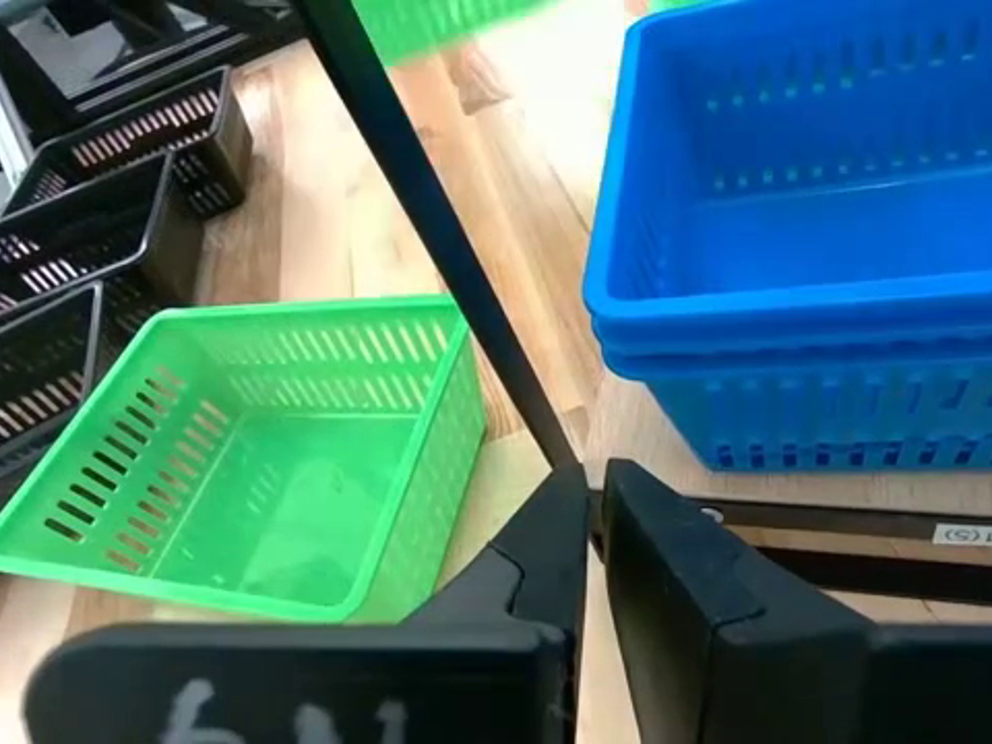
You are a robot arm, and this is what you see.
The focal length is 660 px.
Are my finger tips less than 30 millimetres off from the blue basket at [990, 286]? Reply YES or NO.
NO

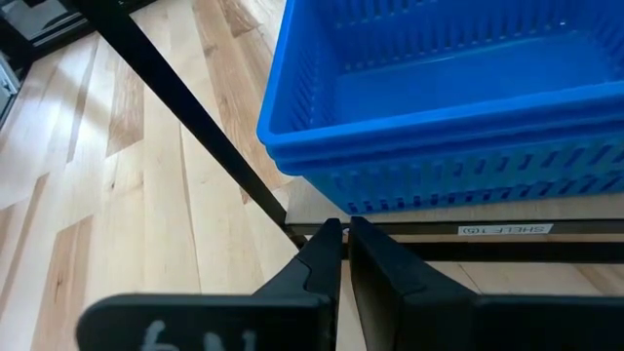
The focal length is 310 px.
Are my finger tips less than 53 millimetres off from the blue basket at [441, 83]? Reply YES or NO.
NO

